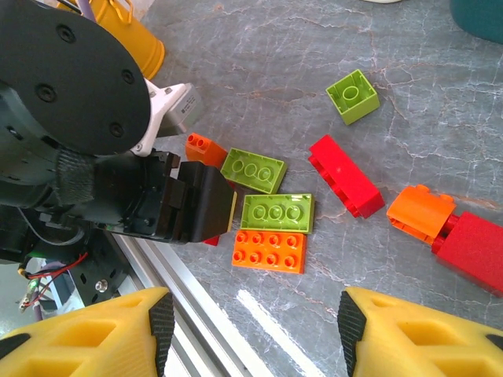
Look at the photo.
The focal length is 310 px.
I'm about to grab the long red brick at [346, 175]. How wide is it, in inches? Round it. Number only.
1
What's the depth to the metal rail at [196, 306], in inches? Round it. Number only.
11
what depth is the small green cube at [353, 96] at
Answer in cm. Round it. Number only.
26
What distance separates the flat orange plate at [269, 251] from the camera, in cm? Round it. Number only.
25
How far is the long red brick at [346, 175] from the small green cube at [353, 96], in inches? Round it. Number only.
3
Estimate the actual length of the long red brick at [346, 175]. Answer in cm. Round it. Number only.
7
